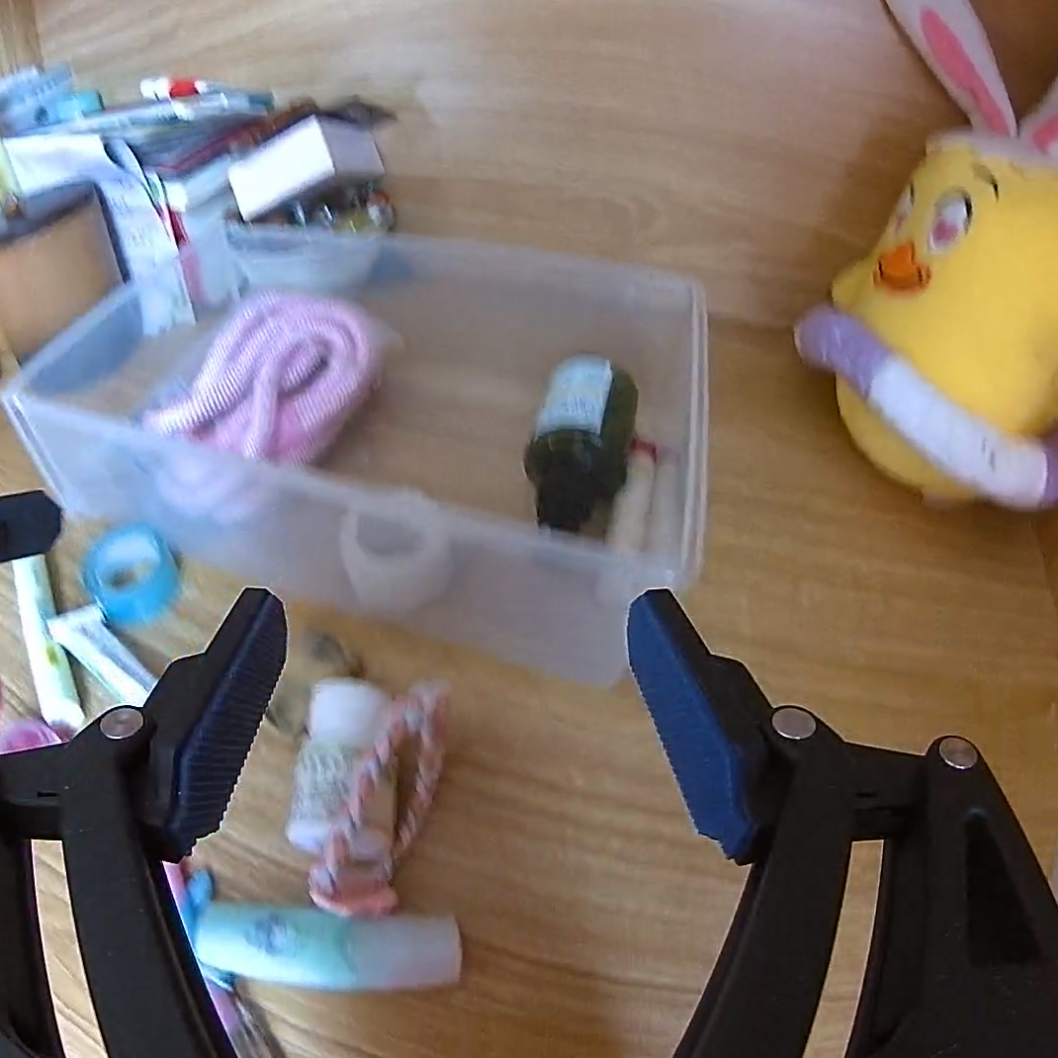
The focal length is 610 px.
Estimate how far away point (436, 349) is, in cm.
31.6
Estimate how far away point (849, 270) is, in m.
0.300
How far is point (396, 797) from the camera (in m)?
0.162
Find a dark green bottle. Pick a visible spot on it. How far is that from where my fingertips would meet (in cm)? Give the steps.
Where the fingertips would meet: pixel (458, 618), depth: about 12.9 cm
Dark green bottle: pixel (576, 455), depth: about 22.4 cm
Ahead = object depth - fingertip depth = 22.4 - 12.9 = 9.5 cm
Right of the fingertips: about 4.5 cm
Down from the fingertips: about -3.4 cm
Total distance = sqrt(ahead^2 + right^2 + down^2) = sqrt(9.5^2 + 4.5^2 + (-3.4)^2) = 11.0 cm
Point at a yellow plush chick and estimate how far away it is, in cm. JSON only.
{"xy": [956, 281], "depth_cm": 17.5}
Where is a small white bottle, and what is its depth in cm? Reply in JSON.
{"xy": [346, 714], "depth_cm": 16.1}
